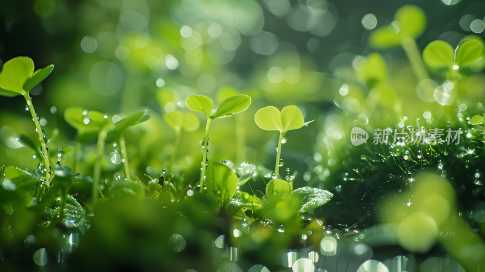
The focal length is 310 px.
(1) How far is the pale green stem at (40, 139) from where the picture was taken?
(A) 5 cm (B) 9 cm (C) 20 cm (D) 2 cm
Solution: B
(2) Find the distance between the round green leaf at (220, 181) and the sprout with two leaves at (213, 114).
(A) 6 cm (B) 2 cm (C) 4 cm
Solution: B
(3) In this picture, how far from the camera is the sprout with two leaves at (213, 114)?
(A) 9 cm (B) 17 cm
Solution: A
(4) Would the round green leaf at (220, 181) be more than 4 cm from the camera in this shot?
(A) Yes (B) No
Solution: A
(5) What's the distance from my viewpoint to the spot at pixel (44, 223)?
(A) 8 cm (B) 5 cm
Solution: A
(6) What's the camera depth reading for the spot at pixel (439, 132)?
(A) 16 cm (B) 41 cm (C) 10 cm (D) 26 cm
Solution: C
